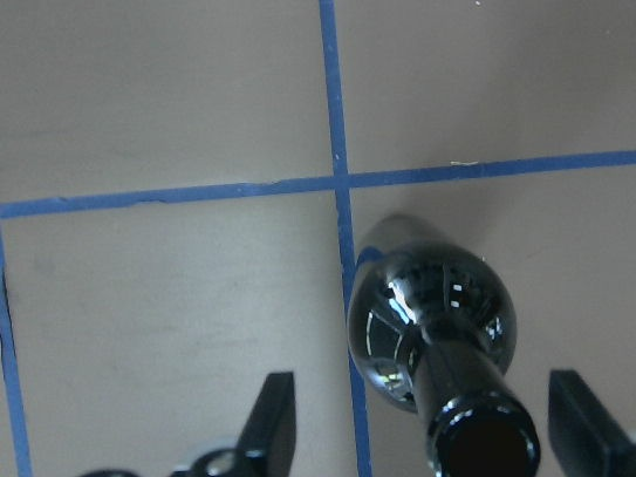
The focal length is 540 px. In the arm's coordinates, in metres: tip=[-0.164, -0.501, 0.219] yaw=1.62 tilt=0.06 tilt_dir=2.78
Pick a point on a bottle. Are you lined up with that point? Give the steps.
Bottle: at (430, 308)
Going straight down, the gripper lands at: (419, 393)
Gap right in the picture ≈ 0.010 m
Gap up in the picture ≈ 0.012 m
Picture right, in the arm's axes = (cos(yaw), sin(yaw)) = (cos(1.62), sin(1.62)) = (-0.049, 0.999)
Picture up, in the arm's axes = (-sin(yaw), cos(yaw)) = (-0.999, -0.049)
Move = gap right × picture right + gap up × picture up = 0.010 × (-0.049, 0.999) + 0.012 × (-0.999, -0.049) = (-0.012, 0.009) m
New position = tip + move = (-0.164, -0.501) + (-0.012, 0.009) = (-0.176, -0.492) m
Length of the move = √((-0.012)² + 0.009²) = 0.015 m
Lined up (within 0.02 m)? 0.015 < 0.02, so yes
